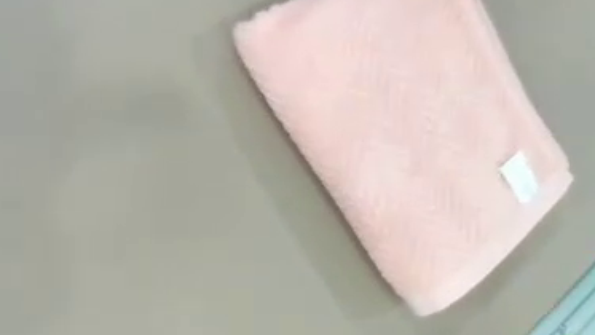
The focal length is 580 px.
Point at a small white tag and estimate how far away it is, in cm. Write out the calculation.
Position in the image: (517, 171)
Edge pixels: (509, 158), (531, 200)
Span in the image = √((531 - 509)² + (200 - 158)²) = 47 px
Physical span ≈ 4.1 cm
Depth = focal length × physical span / span in the image = 580 × 4.1 / 47 = 50.6 cm
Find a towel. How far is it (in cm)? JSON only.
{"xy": [383, 70], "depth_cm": 43.2}
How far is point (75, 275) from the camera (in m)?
0.377
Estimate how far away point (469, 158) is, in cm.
45.8
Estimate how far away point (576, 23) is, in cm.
60.3
